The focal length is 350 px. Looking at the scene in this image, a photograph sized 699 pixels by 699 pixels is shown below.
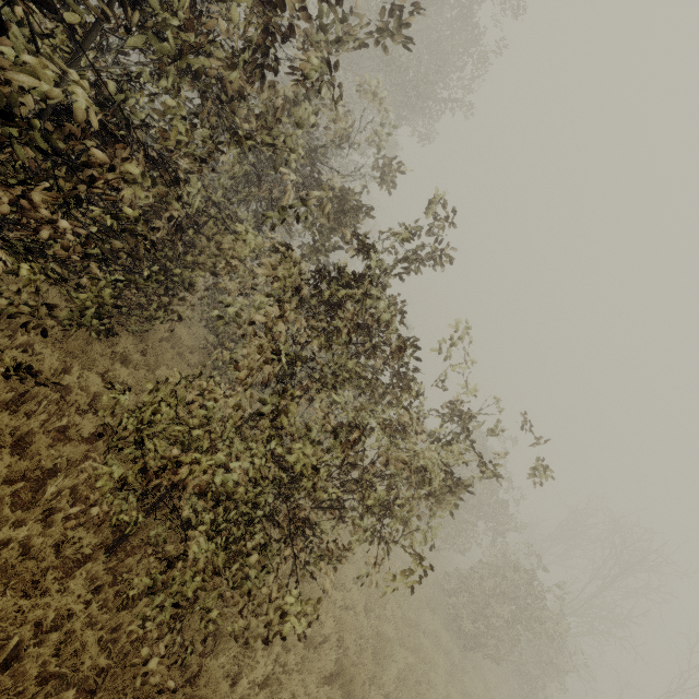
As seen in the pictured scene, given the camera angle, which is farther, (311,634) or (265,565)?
(311,634)

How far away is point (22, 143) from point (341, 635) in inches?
392

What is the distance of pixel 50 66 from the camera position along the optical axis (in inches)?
80.0

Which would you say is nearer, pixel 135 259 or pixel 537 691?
pixel 135 259

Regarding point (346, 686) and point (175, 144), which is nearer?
point (175, 144)

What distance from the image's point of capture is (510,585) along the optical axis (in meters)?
14.2

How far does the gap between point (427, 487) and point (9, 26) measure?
17.6 feet

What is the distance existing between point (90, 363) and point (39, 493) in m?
2.55

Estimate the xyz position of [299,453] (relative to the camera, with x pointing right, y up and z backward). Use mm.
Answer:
(-471, -989, -3312)

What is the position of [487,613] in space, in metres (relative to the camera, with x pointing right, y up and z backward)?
(5.42, -10.35, -13.72)

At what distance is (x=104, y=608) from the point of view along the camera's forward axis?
4254 mm

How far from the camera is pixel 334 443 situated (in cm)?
325

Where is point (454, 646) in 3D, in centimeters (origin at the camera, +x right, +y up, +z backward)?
(372, -1047, -1234)

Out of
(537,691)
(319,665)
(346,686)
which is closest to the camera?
(319,665)

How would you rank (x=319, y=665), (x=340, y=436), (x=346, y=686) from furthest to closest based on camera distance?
(x=346, y=686), (x=319, y=665), (x=340, y=436)

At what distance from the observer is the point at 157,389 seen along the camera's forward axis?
12.4ft

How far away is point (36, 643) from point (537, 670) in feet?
70.6

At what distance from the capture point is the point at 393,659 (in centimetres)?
855

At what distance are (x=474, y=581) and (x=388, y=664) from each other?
7772mm

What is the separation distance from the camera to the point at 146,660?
329cm

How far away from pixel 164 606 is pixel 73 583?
1164mm

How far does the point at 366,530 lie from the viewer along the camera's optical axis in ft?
13.5

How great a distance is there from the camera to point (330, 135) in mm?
5547
